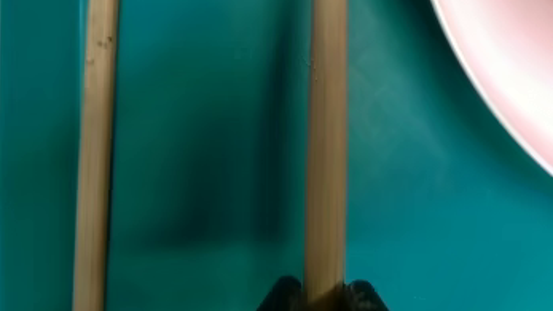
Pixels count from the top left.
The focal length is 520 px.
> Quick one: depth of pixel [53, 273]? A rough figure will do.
13 cm.
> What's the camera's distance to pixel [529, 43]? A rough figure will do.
12 cm.
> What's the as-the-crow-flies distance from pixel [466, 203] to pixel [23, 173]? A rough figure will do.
11 cm.
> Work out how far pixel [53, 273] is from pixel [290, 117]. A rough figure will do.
7 cm.
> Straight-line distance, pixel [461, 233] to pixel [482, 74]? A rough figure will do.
4 cm.
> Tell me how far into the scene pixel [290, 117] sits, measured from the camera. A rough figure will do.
13 cm.
